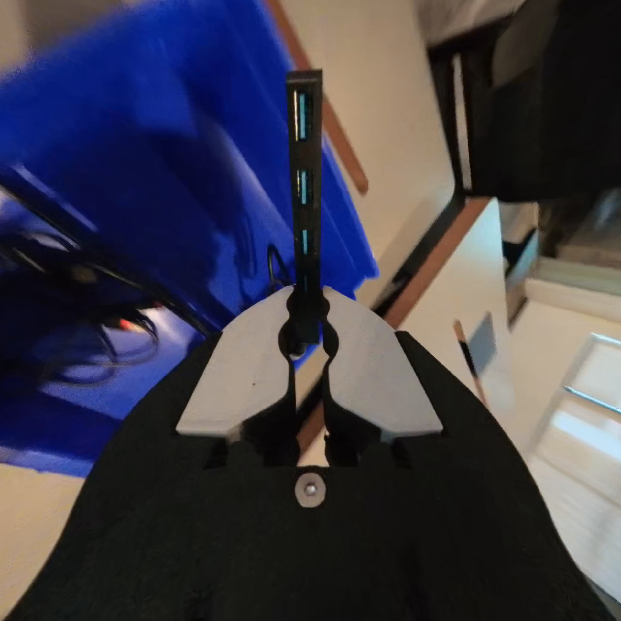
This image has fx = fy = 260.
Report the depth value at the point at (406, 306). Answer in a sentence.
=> The point at (406, 306) has a depth from the camera of 0.393 meters.
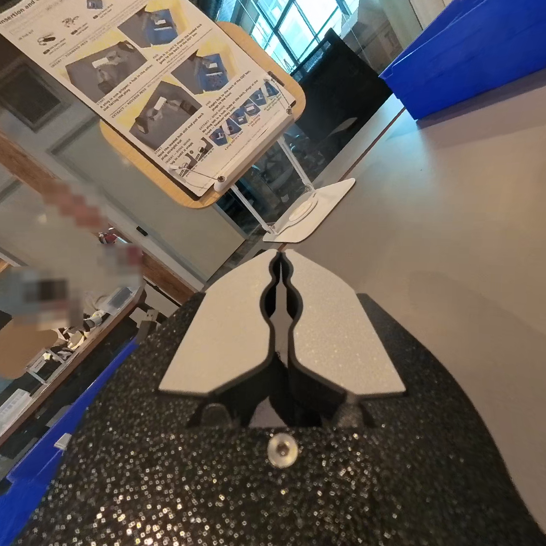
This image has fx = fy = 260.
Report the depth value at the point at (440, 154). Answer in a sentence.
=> The point at (440, 154) has a depth from the camera of 0.328 meters.
